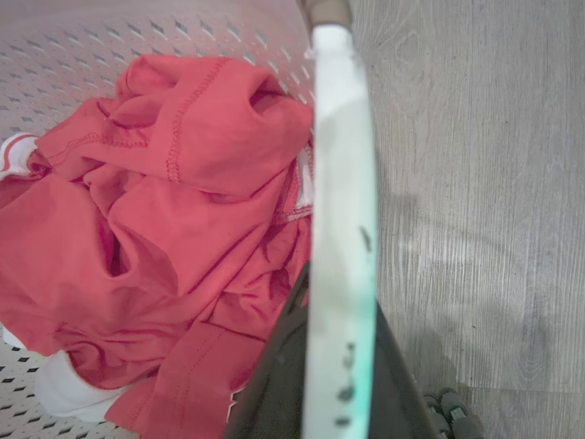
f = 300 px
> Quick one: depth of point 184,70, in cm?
13.7 cm.
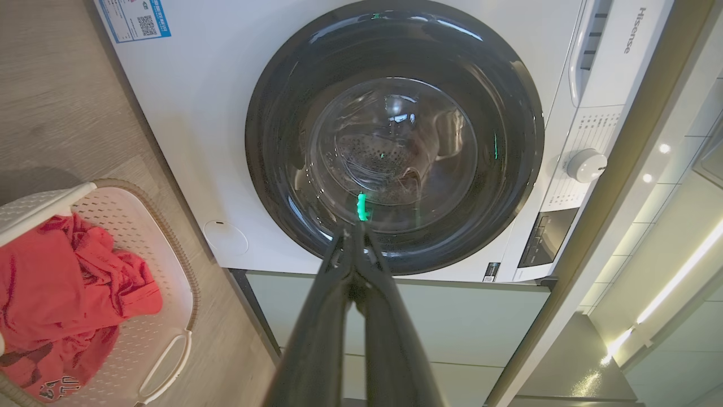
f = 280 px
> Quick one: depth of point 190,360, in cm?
66.6 cm.
